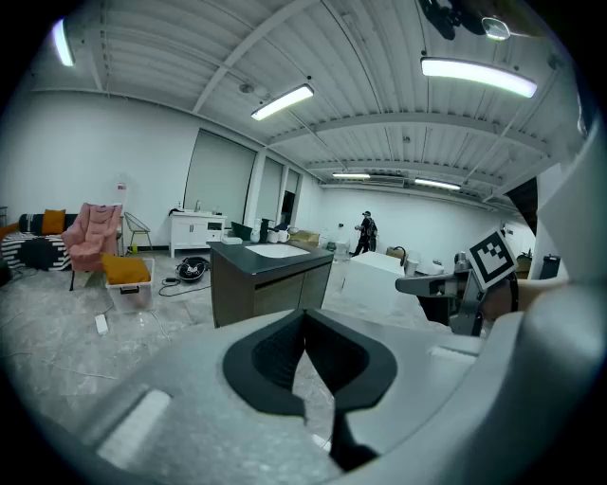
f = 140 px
Query: I'd like the distance from the camera to pixel <433, 218>. Measure in feet. Leave out the unit.
Result: 11.8
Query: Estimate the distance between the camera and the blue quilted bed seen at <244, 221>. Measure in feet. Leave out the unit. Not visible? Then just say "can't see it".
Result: can't see it
Query: Where along the depth axis is pixel <203, 304>, counting from the camera (feet)? Leave out the unit.
Result: 4.0
Query: Say the depth of the cabinet seen at <266, 285>. Measure in feet. Leave out the unit. Not visible? Then just say "can't see it".
Result: 2.0
